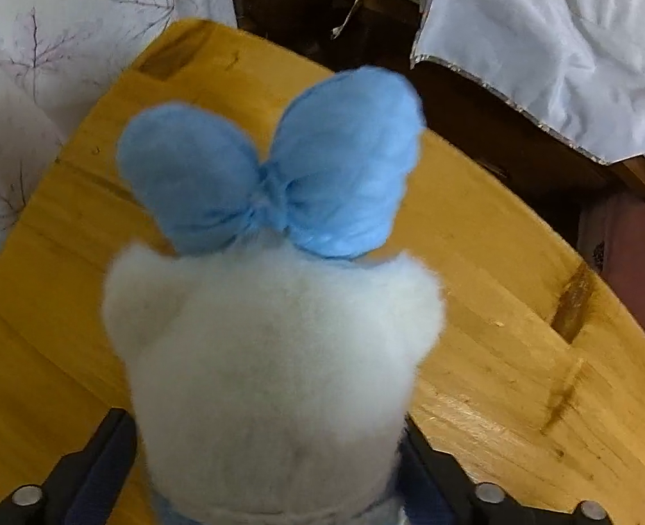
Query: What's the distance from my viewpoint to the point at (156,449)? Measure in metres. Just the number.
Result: 0.073
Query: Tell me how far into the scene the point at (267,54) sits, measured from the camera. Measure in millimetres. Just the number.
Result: 138
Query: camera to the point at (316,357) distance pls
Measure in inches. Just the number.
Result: 3.1
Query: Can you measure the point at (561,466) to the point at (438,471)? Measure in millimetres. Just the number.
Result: 94
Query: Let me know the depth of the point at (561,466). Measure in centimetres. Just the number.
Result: 12.6
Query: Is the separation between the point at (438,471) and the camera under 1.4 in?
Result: No.
